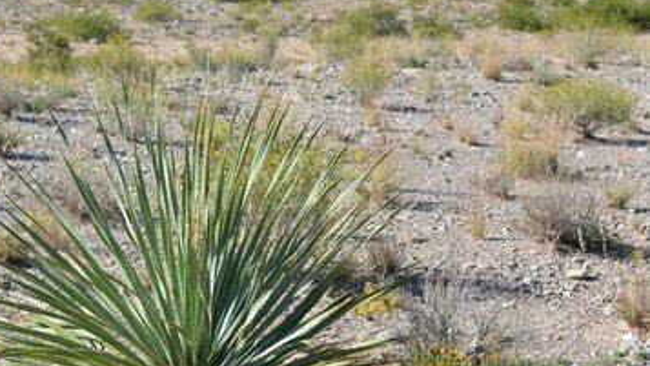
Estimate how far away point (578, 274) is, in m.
8.05
